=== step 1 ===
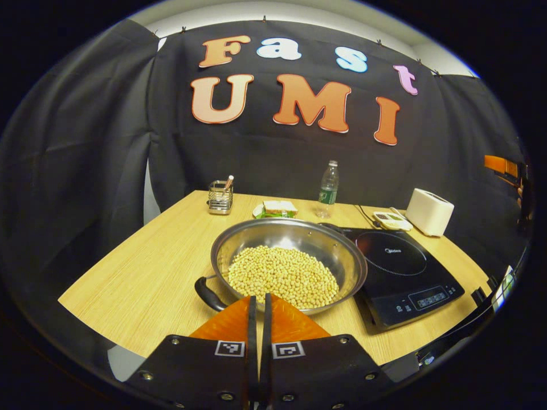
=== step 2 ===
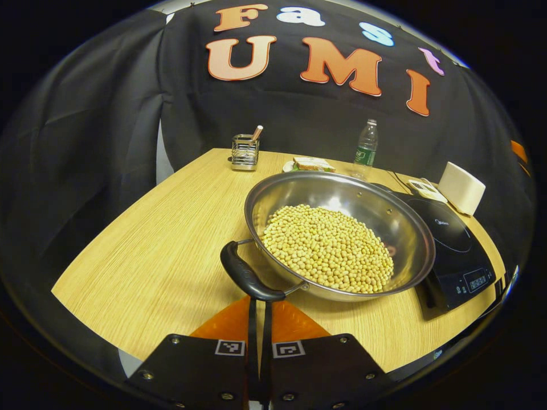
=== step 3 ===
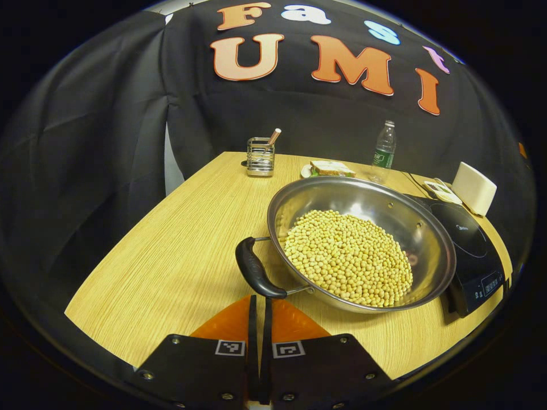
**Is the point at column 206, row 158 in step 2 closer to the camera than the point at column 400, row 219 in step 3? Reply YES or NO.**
NO.

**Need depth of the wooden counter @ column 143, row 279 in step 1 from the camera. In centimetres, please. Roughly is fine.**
25 cm.

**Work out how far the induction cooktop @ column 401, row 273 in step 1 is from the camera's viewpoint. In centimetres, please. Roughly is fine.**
28 cm.

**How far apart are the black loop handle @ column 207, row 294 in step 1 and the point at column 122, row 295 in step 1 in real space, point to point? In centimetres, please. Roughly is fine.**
18 cm.

